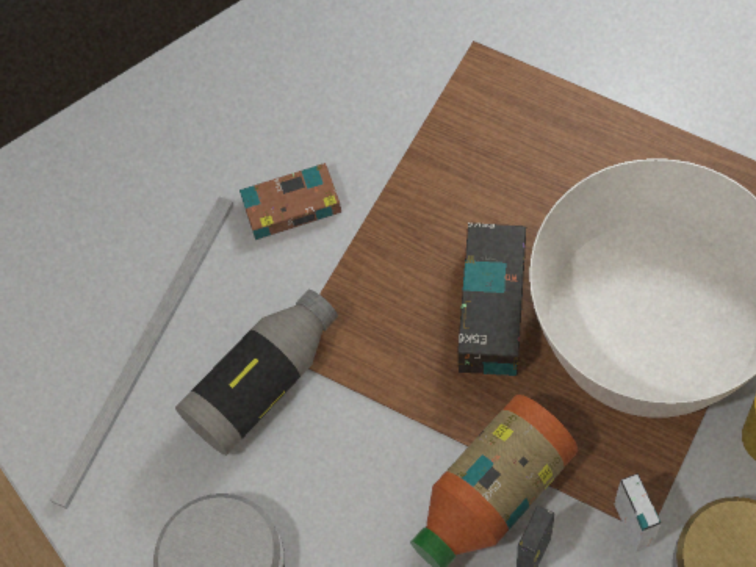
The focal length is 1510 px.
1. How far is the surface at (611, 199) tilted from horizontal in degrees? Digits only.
77
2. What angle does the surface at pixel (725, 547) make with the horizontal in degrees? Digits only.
0
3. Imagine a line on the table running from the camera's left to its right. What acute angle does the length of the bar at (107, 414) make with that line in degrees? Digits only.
66
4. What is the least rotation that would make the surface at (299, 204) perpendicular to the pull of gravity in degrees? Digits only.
1
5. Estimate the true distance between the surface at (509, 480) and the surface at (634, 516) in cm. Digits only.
8.7
